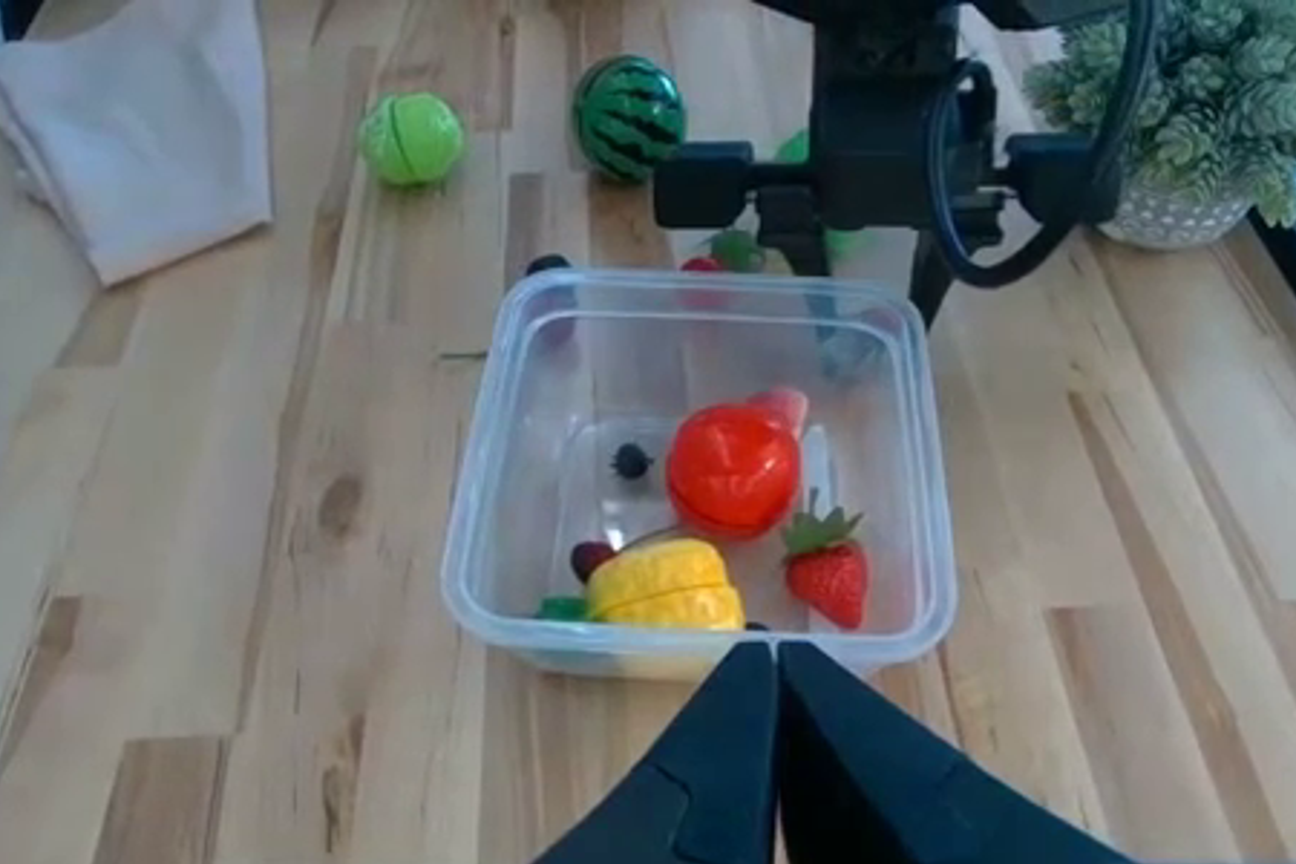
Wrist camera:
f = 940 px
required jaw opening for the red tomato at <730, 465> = 53 millimeters
